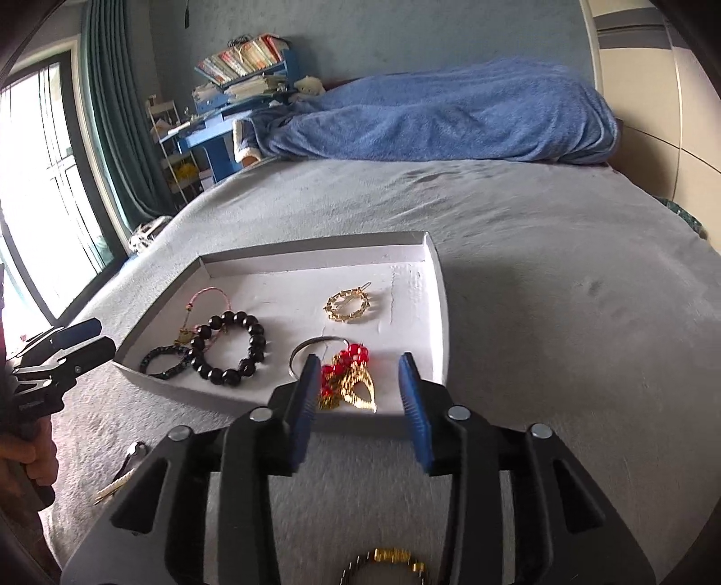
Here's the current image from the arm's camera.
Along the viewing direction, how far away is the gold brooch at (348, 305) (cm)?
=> about 24.8 cm
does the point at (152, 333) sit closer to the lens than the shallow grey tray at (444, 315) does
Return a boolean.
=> false
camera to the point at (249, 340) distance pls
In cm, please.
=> about 22.3 cm
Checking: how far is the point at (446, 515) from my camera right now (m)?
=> about 0.106 m
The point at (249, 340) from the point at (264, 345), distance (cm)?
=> about 1.4 cm
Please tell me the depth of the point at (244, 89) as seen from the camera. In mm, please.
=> about 958 mm
